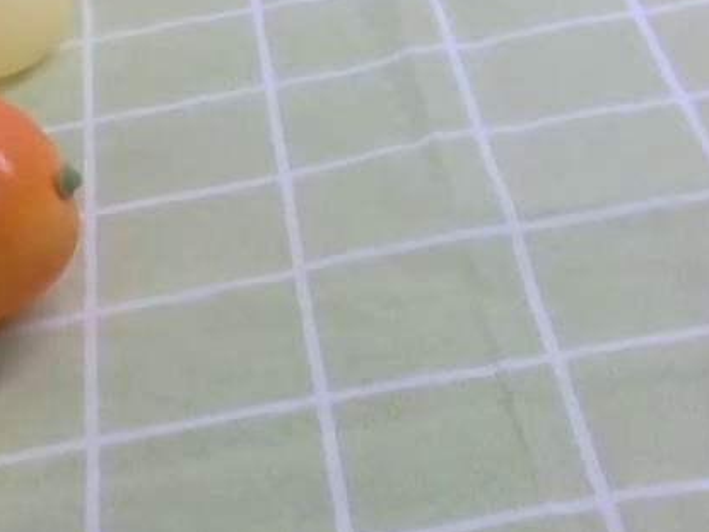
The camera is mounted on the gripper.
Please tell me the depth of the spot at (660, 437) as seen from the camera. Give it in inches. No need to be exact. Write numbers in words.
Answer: twelve inches
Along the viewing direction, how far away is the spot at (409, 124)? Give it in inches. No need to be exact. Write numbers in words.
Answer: fifteen inches
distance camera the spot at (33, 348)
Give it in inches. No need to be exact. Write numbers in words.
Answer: fourteen inches
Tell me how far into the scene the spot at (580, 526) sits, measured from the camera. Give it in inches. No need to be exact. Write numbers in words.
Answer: eleven inches
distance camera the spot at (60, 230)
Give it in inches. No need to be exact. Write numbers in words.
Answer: thirteen inches
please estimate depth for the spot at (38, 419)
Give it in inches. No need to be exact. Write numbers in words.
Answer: thirteen inches
